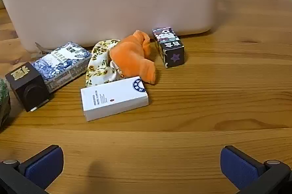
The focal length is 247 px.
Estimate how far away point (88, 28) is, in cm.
28.6
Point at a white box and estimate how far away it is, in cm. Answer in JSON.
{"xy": [114, 99], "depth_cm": 21.4}
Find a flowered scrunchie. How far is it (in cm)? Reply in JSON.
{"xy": [101, 61], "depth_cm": 24.6}
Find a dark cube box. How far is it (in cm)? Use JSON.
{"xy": [28, 85], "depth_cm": 22.2}
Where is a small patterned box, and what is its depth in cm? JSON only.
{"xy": [169, 47], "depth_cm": 25.5}
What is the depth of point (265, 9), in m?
0.381
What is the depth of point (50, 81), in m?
0.243
